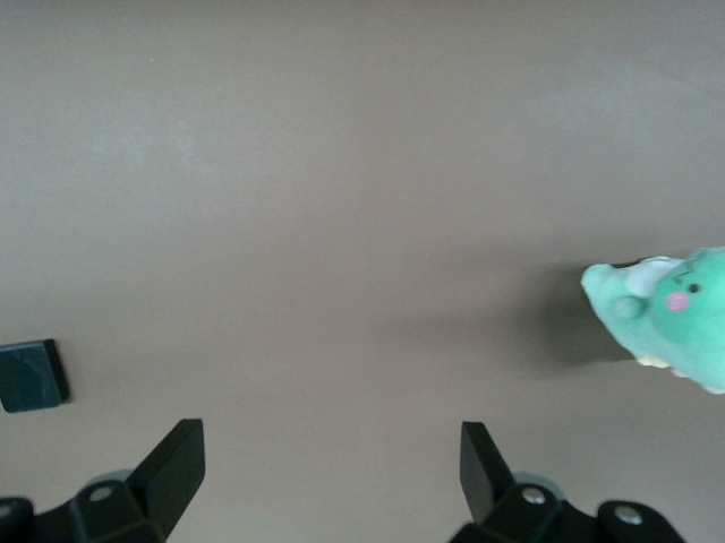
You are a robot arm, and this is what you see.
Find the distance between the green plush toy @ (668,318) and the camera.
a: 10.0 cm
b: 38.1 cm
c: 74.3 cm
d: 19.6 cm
b
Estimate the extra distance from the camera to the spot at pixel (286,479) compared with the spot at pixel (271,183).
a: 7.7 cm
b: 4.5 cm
a
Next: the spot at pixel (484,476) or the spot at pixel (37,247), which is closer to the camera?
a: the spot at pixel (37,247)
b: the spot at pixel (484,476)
b
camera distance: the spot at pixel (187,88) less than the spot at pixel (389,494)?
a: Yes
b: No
a
